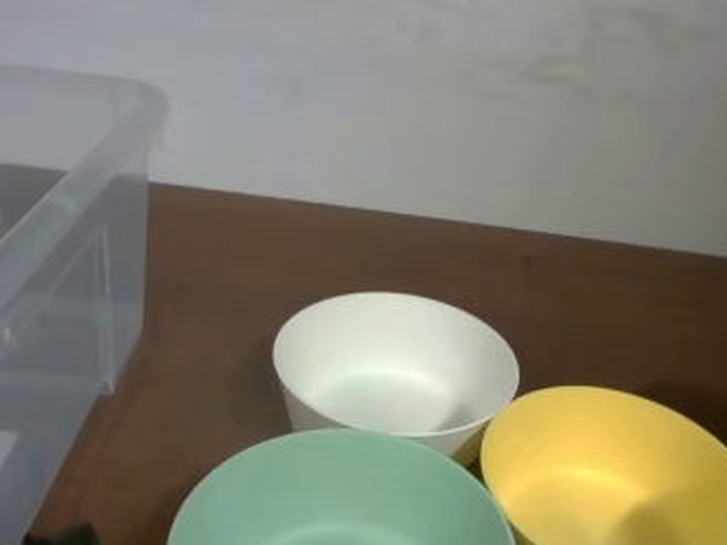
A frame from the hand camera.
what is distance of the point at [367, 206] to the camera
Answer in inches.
About 24.6 in.
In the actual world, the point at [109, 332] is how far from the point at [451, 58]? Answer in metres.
About 0.335 m.
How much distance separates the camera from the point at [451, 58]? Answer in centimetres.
About 55.7 cm.
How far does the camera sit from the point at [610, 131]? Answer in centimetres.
About 56.9 cm.
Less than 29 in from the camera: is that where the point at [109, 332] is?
Yes.
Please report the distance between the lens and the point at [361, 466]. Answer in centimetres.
About 29.7 cm.
